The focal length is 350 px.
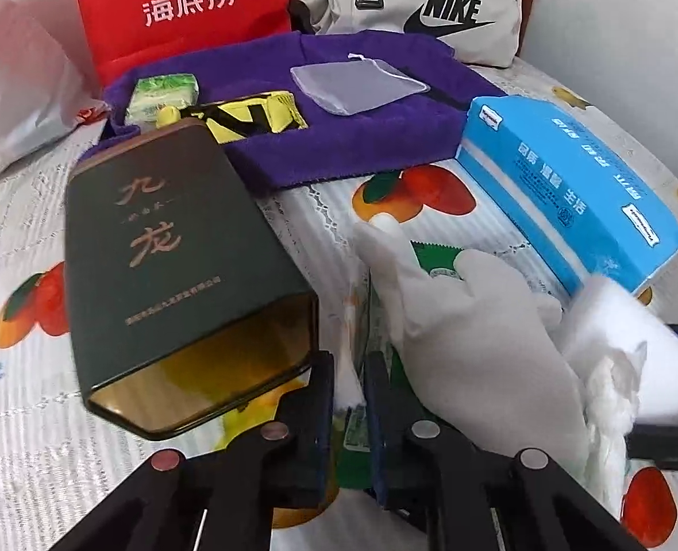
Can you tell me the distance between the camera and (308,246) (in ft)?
0.615

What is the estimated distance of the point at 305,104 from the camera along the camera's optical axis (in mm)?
261

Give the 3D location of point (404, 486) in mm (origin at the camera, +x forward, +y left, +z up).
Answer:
(65, -14, -45)

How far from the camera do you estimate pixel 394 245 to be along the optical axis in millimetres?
142

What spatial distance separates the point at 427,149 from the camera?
0.224m

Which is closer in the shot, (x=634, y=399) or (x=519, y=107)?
(x=634, y=399)

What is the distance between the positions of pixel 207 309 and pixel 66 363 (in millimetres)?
118

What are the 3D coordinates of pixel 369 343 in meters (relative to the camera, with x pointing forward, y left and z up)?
(0.138, -0.012, -0.027)

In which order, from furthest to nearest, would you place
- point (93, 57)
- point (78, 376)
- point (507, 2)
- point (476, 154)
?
point (507, 2) → point (93, 57) → point (476, 154) → point (78, 376)

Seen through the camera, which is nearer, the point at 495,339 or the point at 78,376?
the point at 78,376

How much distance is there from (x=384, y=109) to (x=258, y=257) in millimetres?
210

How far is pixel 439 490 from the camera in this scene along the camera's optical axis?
5.8 centimetres

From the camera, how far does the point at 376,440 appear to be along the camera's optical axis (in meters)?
0.077

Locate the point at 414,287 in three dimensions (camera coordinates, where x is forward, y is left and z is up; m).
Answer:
(0.128, -0.028, -0.004)

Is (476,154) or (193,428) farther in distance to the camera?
(476,154)

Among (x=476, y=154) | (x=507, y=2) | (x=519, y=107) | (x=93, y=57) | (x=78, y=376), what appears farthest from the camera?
(x=507, y=2)

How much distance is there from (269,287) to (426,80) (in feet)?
1.079

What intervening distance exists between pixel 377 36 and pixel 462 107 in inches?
5.77

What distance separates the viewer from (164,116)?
0.658 feet

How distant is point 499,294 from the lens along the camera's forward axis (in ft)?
0.399

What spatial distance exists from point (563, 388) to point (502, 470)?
0.051 meters

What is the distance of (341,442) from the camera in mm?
127
